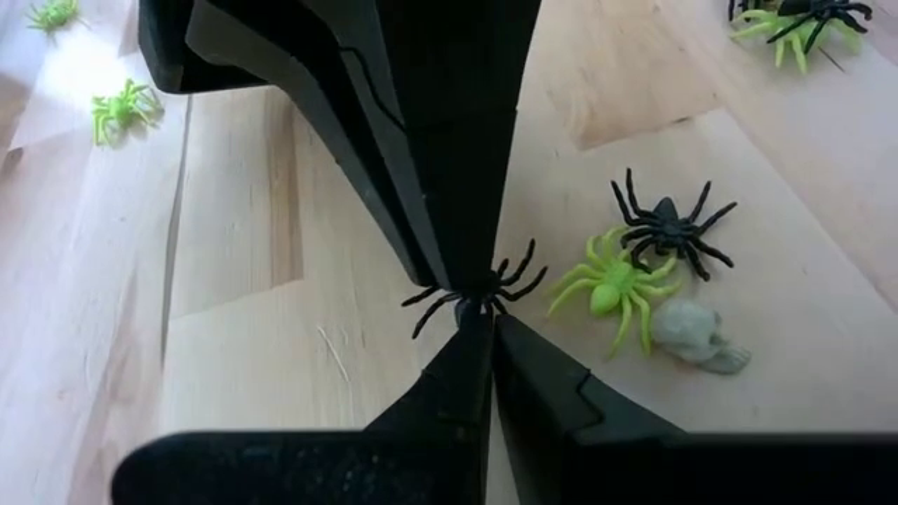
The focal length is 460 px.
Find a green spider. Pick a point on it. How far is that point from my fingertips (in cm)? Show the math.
Where the fingertips would meet: pixel (495, 336), depth ≈ 11.0 cm
Green spider: pixel (132, 104), depth ≈ 18.6 cm
Forward = object depth − fingertip depth = 18.6 − 11.0 = 7.6 cm
Right of the fingertips ≈ -14.3 cm
Down from the fingertips ≈ -8.2 cm
Straight-line distance = √(forward² + right² + down²) = √(7.6² + (-14.3)² + (-8.2)²) = 18.2 cm
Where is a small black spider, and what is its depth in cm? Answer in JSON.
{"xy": [484, 295], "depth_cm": 10.6}
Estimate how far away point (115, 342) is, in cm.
13.4
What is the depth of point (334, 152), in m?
0.10
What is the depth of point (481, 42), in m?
0.08
